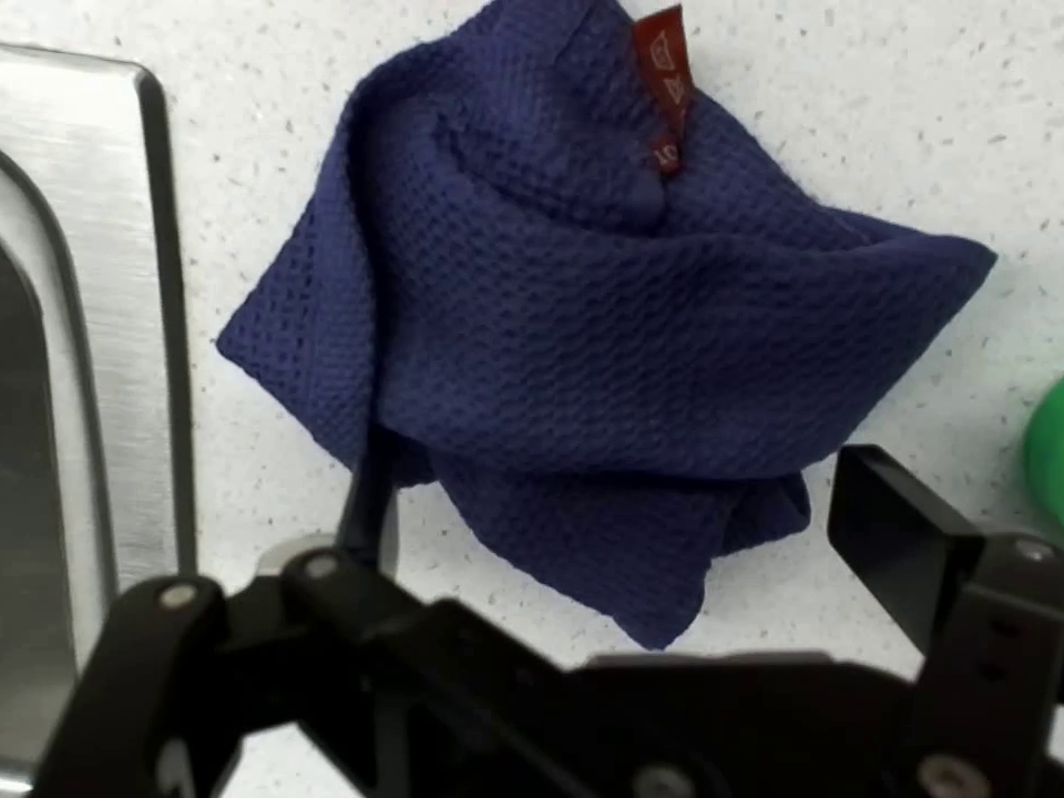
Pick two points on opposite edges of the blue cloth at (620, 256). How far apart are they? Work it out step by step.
Physical size ≈ 12.8 cm
Opposite edges: (456, 505), (720, 107)
Size in the image = √((720 − 456)² + (505 − 107)²) = 478 px
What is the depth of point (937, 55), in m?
0.212
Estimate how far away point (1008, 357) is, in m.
0.240
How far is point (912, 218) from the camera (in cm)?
22.8
